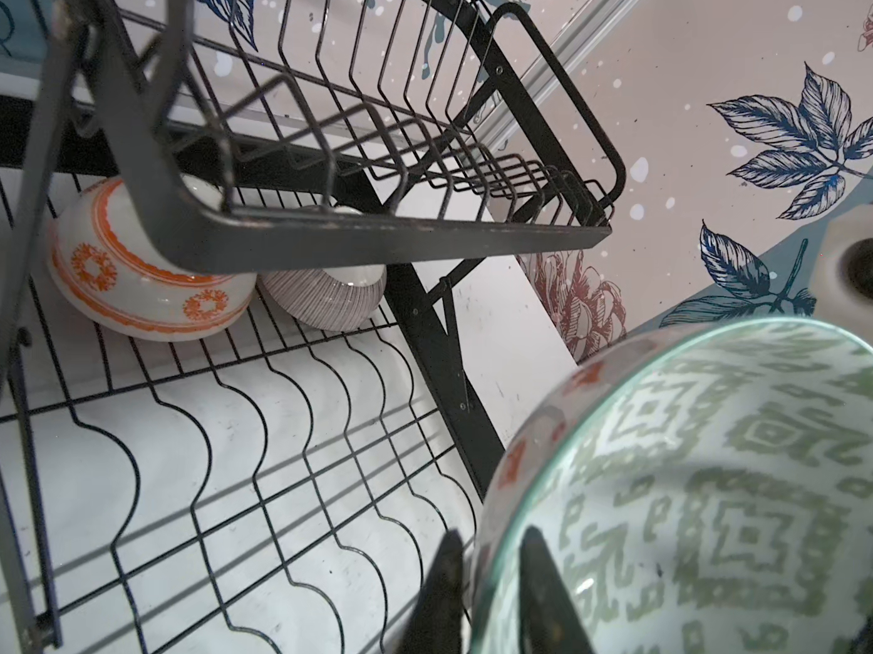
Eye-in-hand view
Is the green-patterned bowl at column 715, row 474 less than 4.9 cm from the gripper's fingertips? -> No
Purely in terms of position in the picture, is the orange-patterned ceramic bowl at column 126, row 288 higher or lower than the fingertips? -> Higher
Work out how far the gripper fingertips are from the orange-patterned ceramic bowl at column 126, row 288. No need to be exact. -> roughly 0.26 m
